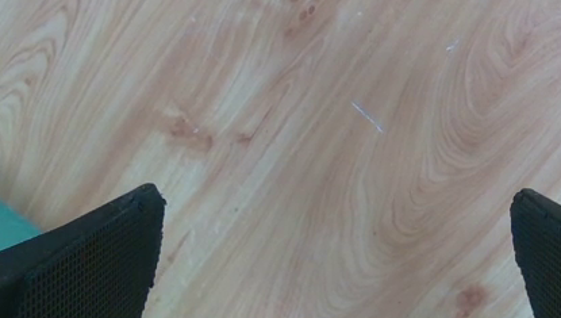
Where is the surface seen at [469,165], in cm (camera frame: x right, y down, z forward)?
(9.4, 0.3, 28.3)

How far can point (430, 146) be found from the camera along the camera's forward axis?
11.31 inches

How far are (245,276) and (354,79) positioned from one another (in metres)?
0.118

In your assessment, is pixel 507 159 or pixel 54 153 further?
pixel 54 153

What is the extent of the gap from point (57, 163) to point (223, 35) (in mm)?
118

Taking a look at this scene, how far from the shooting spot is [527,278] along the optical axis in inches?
5.33

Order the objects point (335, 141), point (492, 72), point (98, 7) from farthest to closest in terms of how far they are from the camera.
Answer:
point (98, 7) → point (335, 141) → point (492, 72)

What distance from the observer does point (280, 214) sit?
0.308 m

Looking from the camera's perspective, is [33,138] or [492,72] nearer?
[492,72]

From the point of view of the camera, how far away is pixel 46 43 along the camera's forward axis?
336 mm

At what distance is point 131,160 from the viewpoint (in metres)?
0.327

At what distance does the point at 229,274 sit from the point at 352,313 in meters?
0.068

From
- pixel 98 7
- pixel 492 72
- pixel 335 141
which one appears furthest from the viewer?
pixel 98 7

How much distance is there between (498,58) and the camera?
0.909 feet

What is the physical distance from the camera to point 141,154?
1.068 ft

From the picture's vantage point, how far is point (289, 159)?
0.305 meters

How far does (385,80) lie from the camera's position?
291mm

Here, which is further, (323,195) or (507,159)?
(323,195)

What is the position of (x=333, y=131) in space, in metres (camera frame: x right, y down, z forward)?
(0.028, -0.014, 0.299)

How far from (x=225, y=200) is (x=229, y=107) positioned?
4.9 cm

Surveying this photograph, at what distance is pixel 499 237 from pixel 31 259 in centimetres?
23.6

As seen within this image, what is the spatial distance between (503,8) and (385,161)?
9.6 centimetres

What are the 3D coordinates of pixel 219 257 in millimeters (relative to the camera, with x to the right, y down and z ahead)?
(-31, 52, 317)
